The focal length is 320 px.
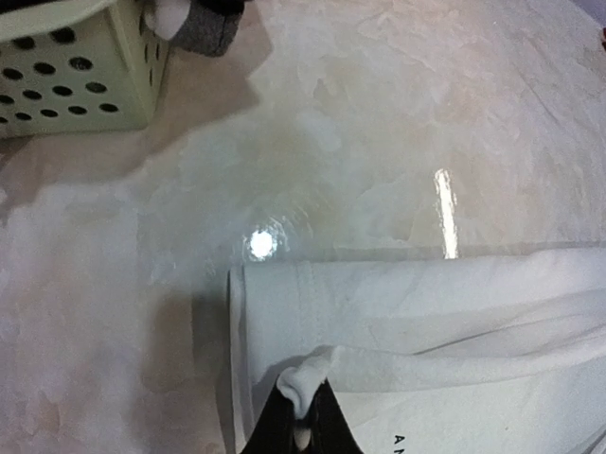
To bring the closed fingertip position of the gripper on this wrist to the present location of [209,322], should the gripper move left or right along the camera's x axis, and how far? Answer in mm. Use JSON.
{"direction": "left", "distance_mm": 37}

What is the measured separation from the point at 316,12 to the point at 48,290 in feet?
0.681

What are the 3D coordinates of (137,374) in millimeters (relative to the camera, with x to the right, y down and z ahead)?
(-67, 62, 110)

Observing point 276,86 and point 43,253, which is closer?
point 43,253

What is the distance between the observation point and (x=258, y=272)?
119 mm

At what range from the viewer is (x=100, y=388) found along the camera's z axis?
4.14 inches

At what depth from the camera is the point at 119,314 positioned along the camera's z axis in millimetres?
114

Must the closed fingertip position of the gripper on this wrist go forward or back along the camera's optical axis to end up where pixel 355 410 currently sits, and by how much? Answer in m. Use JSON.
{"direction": "back", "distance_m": 0.023}

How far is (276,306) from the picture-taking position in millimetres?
116

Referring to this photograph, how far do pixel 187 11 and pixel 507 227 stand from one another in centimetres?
19.0

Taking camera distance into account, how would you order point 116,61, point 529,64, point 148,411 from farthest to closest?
point 529,64 > point 148,411 > point 116,61

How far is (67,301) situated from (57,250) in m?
0.023

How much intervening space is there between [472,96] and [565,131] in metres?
0.116

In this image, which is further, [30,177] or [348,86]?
[348,86]

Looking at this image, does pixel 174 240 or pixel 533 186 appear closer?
pixel 174 240

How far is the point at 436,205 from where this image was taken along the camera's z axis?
0.155 metres

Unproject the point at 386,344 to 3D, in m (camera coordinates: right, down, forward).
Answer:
(0.036, 0.052, 0.127)

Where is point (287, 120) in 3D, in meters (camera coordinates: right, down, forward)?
(-0.006, -0.048, 0.148)

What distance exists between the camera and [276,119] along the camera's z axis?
0.147 meters

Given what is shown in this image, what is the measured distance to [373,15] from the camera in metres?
0.179

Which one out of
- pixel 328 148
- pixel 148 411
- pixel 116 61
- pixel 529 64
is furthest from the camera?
pixel 529 64

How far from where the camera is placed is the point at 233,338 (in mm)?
118

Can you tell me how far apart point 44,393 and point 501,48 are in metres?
0.374

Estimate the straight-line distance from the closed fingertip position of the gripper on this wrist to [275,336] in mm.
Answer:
25

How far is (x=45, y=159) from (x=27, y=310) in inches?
2.80

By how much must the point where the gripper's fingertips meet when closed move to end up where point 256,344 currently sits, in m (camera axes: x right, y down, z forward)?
(-0.016, -0.008, 0.017)

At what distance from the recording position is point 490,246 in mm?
157
